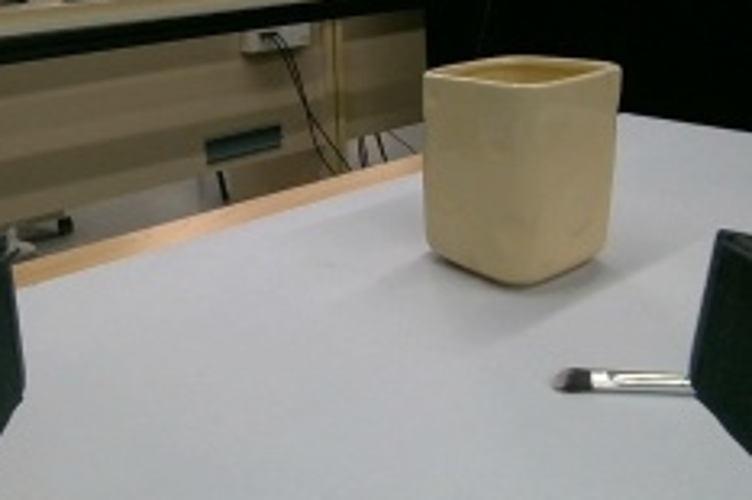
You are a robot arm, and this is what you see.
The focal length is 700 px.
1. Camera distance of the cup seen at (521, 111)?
33 centimeters
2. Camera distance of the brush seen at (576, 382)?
29 centimeters
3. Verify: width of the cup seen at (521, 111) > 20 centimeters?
No
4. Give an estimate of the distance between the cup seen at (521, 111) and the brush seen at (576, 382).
13 centimeters
